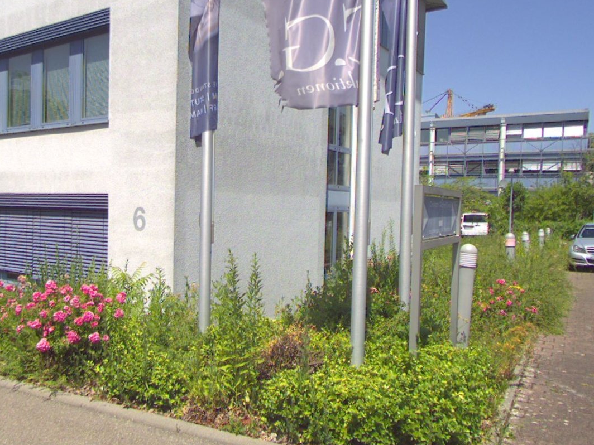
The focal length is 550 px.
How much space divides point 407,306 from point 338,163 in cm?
910

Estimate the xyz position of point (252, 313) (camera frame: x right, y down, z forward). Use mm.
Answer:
(-906, 1742, 10984)

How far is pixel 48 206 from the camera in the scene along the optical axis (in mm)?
10505

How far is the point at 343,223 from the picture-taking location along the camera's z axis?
15.8 metres

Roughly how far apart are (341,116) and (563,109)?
41862 millimetres

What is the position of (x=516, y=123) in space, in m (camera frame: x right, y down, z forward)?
(18.99, -8.42, 52.89)

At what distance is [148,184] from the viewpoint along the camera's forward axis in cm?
911

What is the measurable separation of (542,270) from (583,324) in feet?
7.76

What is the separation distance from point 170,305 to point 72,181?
473cm

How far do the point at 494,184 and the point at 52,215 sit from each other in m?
48.3

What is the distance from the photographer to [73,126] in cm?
997

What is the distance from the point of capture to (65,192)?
10.2 m

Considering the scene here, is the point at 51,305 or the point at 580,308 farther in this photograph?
the point at 580,308

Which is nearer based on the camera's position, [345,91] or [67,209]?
[345,91]

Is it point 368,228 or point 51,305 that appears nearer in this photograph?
point 368,228

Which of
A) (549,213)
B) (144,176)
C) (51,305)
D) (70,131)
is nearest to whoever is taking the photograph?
(51,305)

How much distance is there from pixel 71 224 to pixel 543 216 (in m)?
38.5

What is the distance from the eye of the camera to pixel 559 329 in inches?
304

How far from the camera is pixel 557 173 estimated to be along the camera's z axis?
170ft

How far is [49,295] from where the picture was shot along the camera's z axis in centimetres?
525

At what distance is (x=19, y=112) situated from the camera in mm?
11511

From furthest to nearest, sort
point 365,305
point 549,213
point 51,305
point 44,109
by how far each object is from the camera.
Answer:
1. point 549,213
2. point 44,109
3. point 365,305
4. point 51,305

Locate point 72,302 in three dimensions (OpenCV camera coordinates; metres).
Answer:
(-2.01, 0.70, 4.73)
